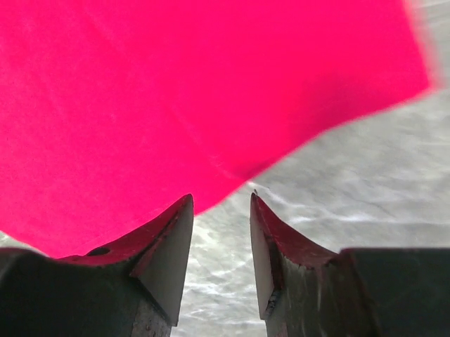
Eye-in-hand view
the red fabric at [138, 104] side relative to gripper (left/right)	left
the red fabric at [138, 104] along-axis offset from fingertips	5.5 cm
